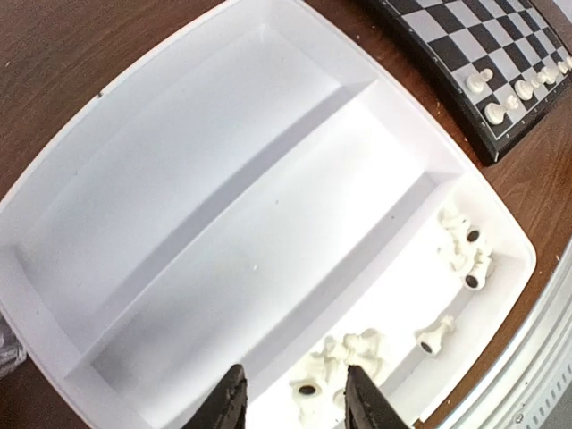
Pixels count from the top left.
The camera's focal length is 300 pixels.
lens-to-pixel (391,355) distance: 0.178m.
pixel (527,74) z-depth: 0.211m.
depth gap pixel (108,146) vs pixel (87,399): 0.046m.
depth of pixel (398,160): 0.194m.
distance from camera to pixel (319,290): 0.178m.
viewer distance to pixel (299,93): 0.192m.
